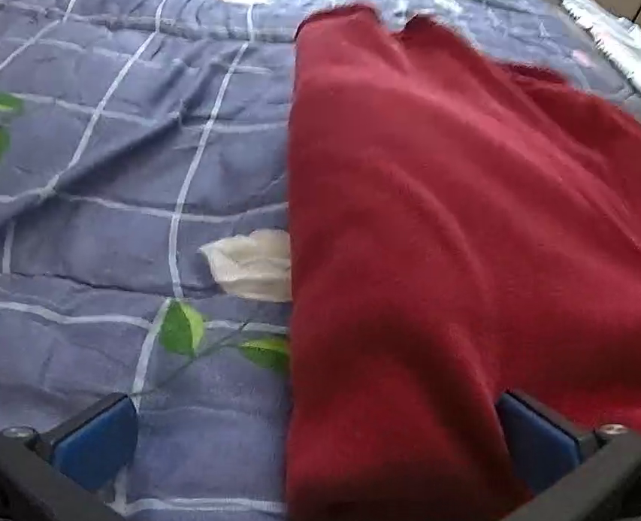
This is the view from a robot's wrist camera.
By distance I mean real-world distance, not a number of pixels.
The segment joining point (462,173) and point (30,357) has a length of 16 cm.
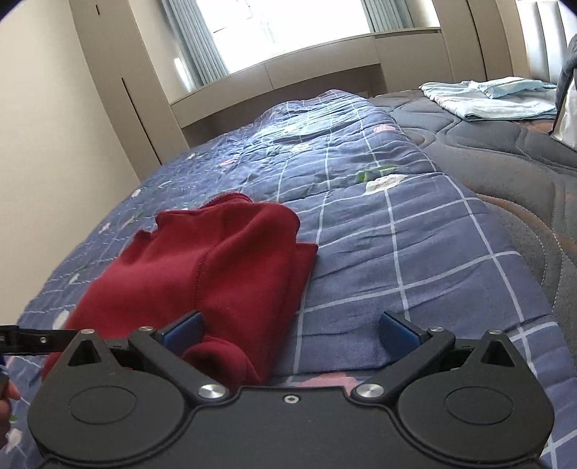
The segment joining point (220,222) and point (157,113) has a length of 184 cm.
